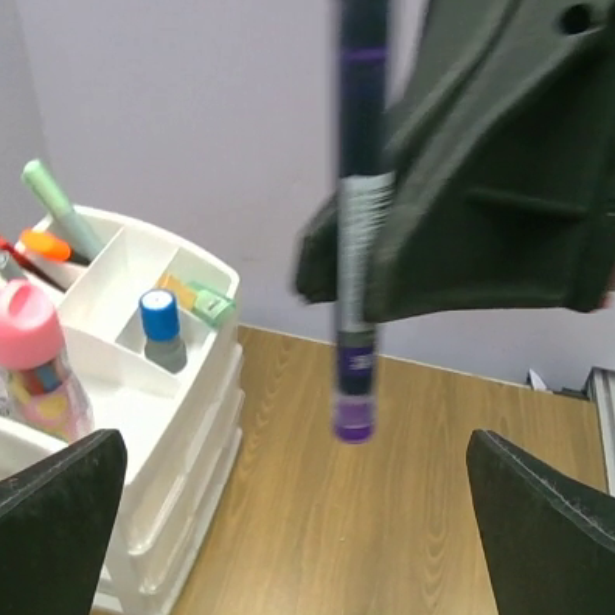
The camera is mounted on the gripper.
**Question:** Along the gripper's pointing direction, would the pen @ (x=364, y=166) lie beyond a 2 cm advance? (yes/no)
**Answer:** No.

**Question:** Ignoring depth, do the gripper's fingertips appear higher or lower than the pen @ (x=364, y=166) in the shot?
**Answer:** Lower.

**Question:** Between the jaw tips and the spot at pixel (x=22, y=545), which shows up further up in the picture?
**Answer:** The jaw tips.

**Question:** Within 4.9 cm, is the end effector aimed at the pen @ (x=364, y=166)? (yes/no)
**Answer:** No.

